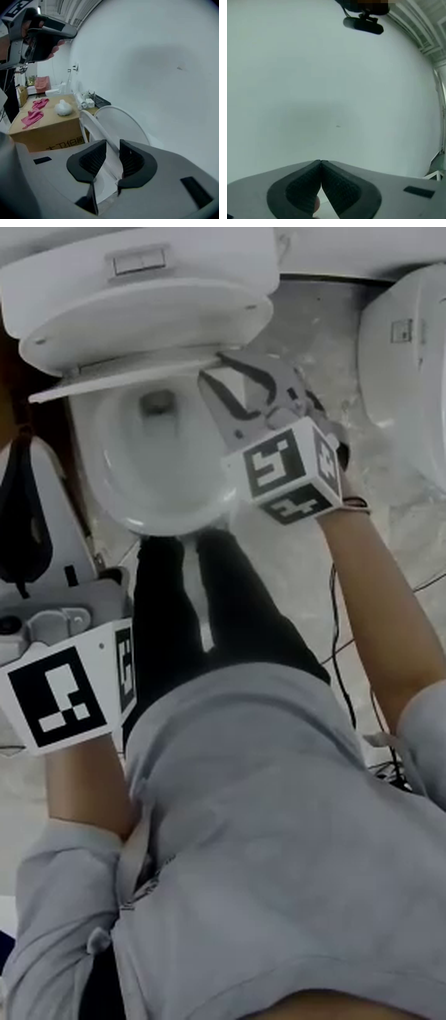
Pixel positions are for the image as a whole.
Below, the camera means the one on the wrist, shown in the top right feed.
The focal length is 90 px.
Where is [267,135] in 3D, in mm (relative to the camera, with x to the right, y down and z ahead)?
(-315, 121, 345)

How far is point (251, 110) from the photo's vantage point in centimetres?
32.6

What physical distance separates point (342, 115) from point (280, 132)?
0.323 m

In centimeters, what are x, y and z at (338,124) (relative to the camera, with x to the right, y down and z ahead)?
(0.9, 7.9, 48.9)

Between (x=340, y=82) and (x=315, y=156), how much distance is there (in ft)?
1.376

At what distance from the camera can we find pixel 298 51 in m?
0.451

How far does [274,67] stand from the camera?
391mm

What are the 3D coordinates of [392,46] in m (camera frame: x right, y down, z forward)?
(0.605, -0.649, 0.850)

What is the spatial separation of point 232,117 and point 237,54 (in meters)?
0.366

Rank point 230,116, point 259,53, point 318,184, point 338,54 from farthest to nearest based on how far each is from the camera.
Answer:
point 338,54, point 259,53, point 230,116, point 318,184

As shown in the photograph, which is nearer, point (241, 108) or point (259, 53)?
point (241, 108)

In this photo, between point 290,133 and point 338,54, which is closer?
point 290,133

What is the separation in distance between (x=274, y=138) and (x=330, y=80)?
1.348 feet

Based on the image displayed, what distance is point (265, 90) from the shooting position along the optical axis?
36.4cm

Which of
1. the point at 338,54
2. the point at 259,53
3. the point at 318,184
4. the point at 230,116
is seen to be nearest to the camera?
the point at 318,184

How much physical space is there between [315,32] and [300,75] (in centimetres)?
34.9

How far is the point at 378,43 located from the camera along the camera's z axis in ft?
2.460

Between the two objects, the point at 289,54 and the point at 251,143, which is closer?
the point at 251,143

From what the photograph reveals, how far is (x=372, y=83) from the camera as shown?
62.6cm

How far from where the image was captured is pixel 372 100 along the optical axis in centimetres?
60.6

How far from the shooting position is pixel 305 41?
0.475 metres

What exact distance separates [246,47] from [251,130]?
0.479 m

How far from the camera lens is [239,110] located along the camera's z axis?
0.300 m
